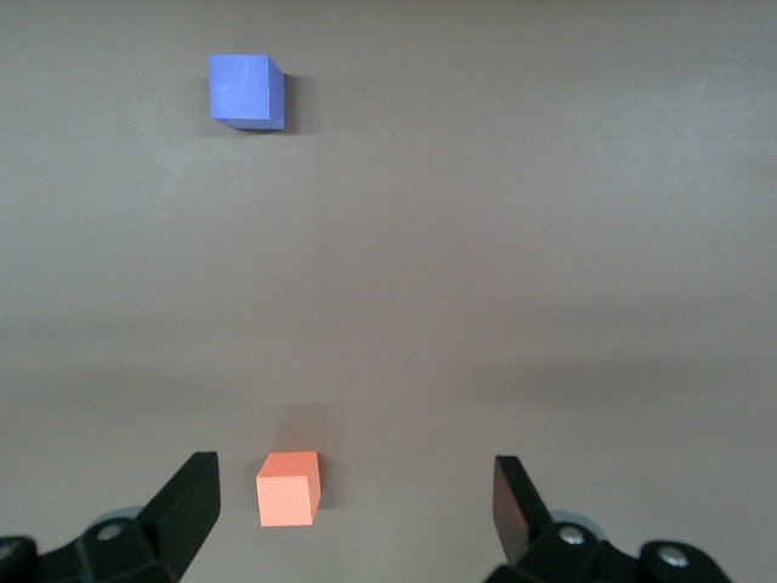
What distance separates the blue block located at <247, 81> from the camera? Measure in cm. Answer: around 45.4 cm
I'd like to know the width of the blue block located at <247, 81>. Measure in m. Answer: around 0.074 m
